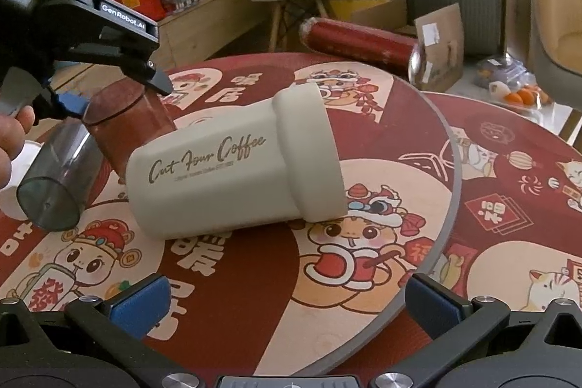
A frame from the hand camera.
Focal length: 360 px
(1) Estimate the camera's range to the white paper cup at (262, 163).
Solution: 200 millimetres
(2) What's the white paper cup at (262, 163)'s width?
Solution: 71 millimetres
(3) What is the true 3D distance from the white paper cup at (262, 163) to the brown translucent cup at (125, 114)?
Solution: 116 millimetres
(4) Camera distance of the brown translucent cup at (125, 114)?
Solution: 236 millimetres
